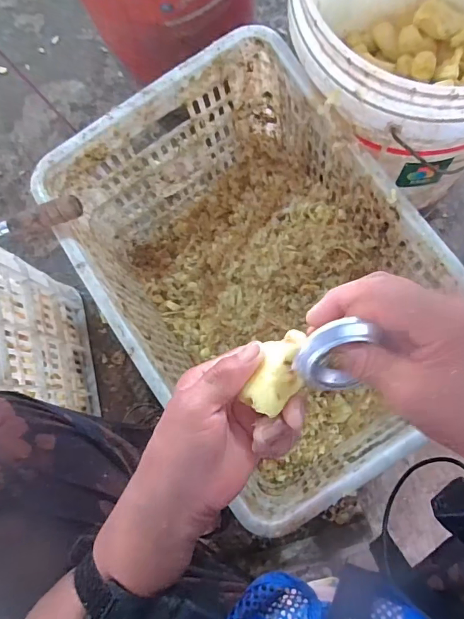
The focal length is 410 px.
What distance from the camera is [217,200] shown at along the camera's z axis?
0.76 metres

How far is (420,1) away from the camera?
0.60m

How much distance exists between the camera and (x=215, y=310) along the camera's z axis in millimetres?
698

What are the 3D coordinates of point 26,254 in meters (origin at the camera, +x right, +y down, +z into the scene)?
(-0.392, -0.101, 0.840)

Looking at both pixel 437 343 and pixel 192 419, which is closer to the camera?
pixel 437 343

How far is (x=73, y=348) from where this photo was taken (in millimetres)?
751

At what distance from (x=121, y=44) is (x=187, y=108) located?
0.22 metres

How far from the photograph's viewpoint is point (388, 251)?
0.56 meters

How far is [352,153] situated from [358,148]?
0.034 ft

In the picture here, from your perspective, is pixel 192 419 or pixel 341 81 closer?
pixel 192 419

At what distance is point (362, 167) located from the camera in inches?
19.26

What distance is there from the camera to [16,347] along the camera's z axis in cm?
56.7

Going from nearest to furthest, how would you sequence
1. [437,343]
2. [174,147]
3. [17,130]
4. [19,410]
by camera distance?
1. [437,343]
2. [19,410]
3. [174,147]
4. [17,130]

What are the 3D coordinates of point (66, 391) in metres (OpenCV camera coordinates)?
(-0.259, 0.132, 0.659)

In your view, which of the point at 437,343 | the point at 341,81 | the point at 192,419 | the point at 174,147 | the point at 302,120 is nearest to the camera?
the point at 437,343

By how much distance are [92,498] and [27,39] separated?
95.8cm

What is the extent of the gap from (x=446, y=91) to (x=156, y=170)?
0.40 metres

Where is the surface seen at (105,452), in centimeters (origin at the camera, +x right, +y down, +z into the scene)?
(-11.8, 13.5, 38.6)

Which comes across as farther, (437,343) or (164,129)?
(164,129)

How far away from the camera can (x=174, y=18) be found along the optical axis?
635 millimetres

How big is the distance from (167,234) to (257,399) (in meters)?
0.56

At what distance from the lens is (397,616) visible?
1.075ft

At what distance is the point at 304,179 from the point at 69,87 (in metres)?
0.55
